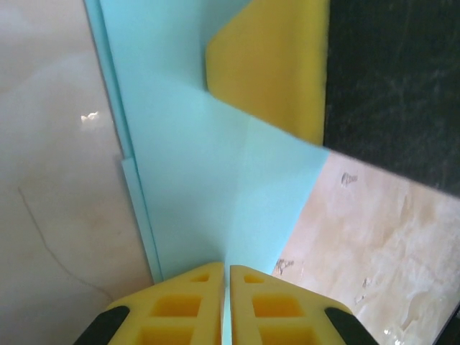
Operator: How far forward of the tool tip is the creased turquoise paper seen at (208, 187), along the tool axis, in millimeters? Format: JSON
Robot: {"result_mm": 8}
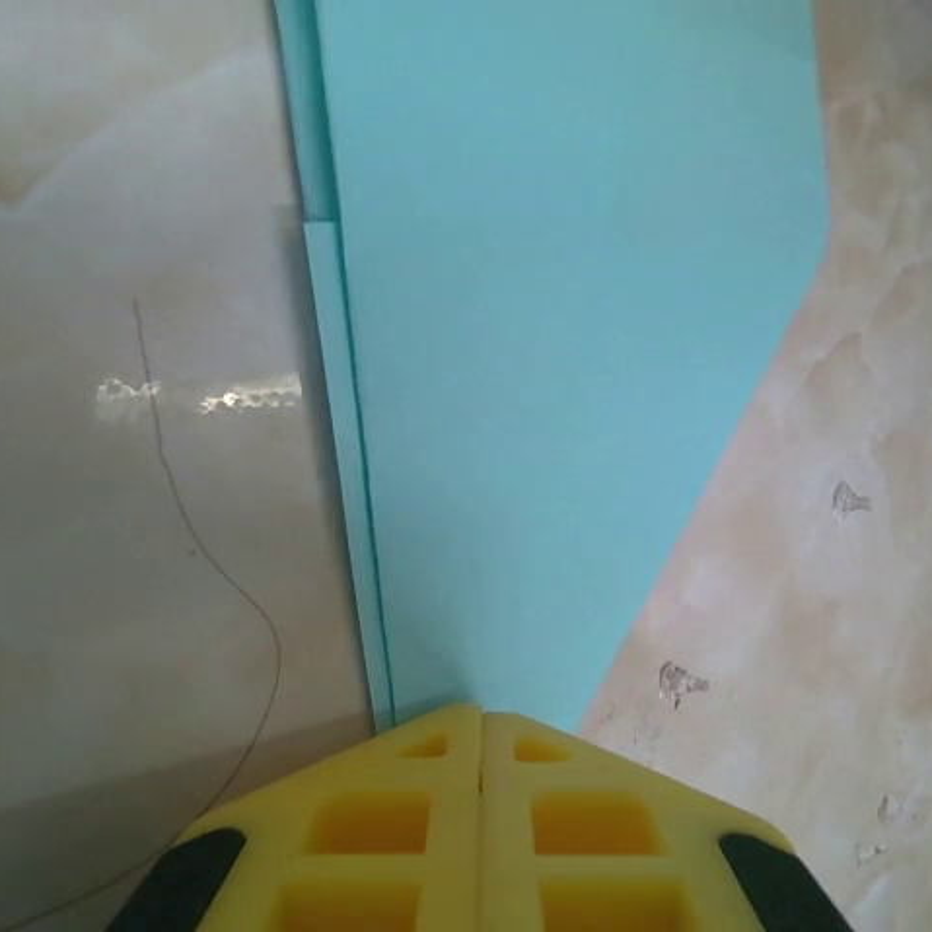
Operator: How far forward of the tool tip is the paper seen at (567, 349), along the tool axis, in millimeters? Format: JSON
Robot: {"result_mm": 28}
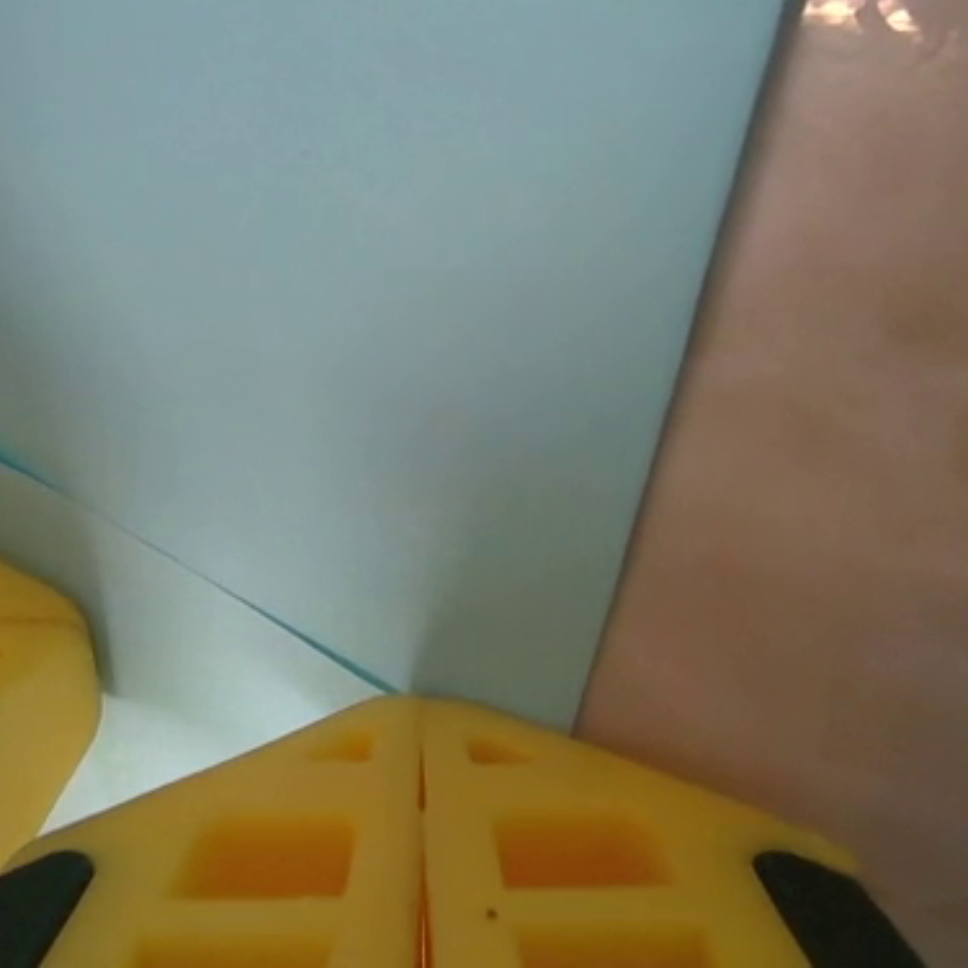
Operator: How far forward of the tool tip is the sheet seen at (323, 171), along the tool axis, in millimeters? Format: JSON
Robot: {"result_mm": 8}
